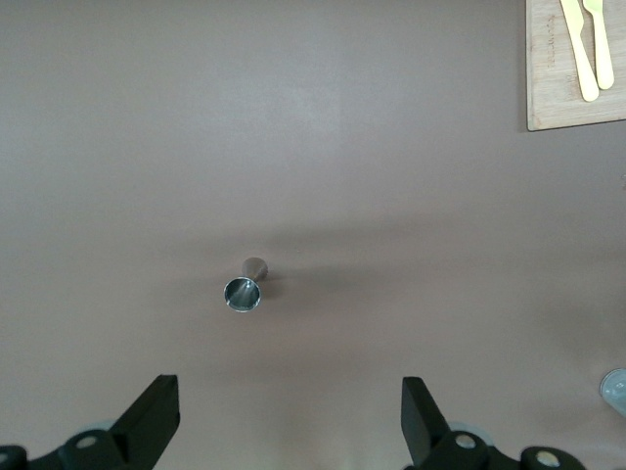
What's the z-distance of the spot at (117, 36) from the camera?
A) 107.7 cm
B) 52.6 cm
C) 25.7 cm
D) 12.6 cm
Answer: B)
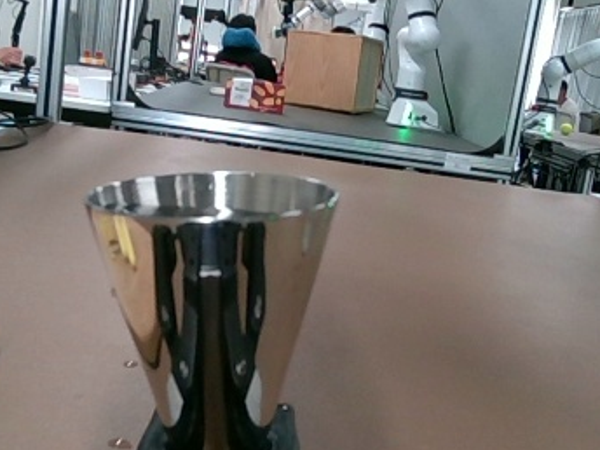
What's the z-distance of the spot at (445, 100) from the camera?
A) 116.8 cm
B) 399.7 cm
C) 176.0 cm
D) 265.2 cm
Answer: D)
